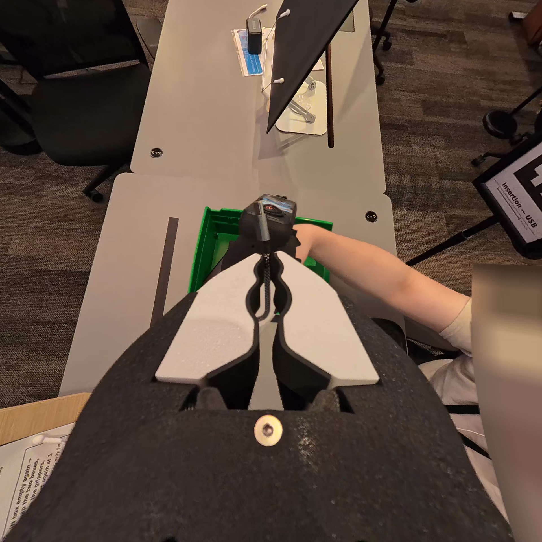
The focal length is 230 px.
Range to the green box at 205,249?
50 centimeters
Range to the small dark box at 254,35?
74 centimeters
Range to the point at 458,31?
194 centimeters
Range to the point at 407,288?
41 centimeters
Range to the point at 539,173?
53 centimeters
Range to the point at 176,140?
68 centimeters
